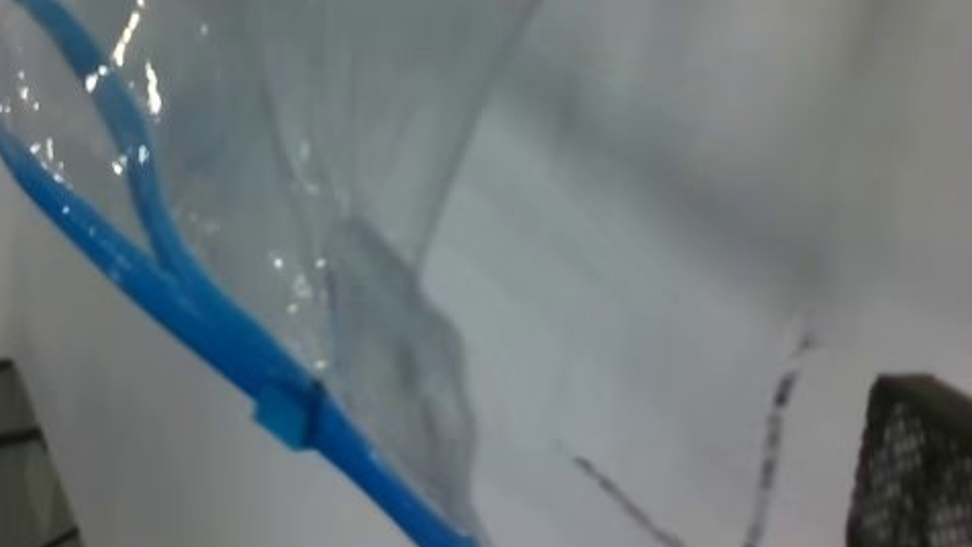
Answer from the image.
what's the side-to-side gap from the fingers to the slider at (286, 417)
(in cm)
1.1 centimetres left, more or less.
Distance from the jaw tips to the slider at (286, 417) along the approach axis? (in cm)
Estimated 5.0 centimetres.
